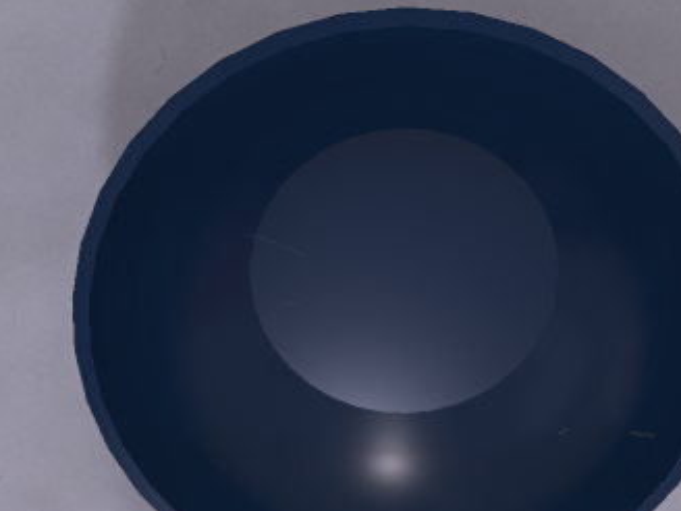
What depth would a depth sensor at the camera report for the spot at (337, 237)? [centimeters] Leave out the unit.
22.8

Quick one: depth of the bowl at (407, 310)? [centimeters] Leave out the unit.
23.3

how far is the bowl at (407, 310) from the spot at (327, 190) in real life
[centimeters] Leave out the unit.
3.2

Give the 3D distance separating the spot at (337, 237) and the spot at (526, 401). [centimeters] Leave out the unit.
5.5

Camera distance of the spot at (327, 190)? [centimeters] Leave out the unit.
22.4

